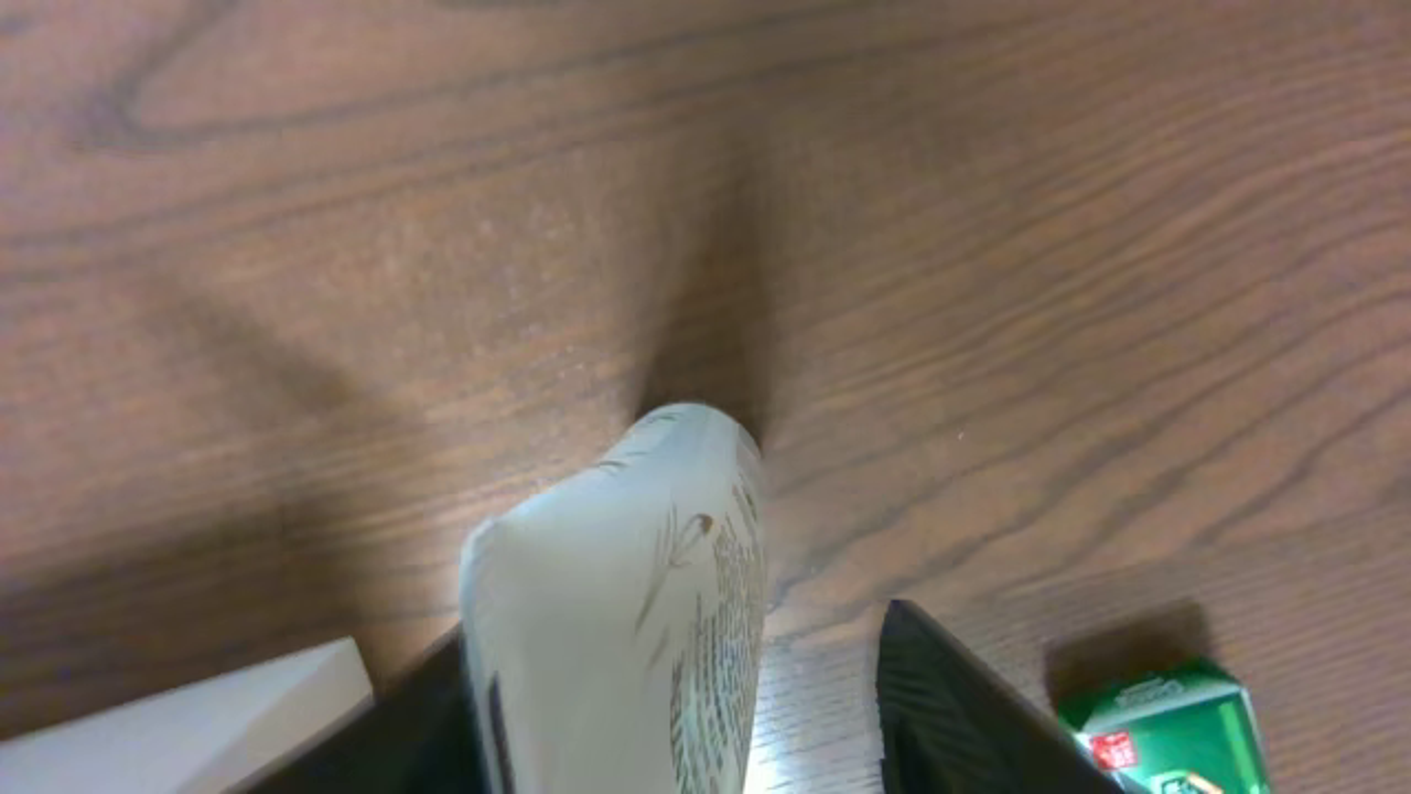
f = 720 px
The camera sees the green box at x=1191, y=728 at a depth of 23 cm.
